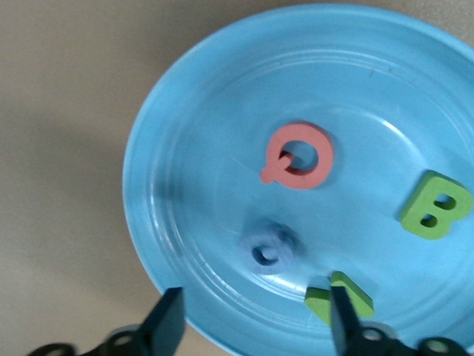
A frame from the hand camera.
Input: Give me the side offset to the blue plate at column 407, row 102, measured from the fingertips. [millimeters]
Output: right: 67
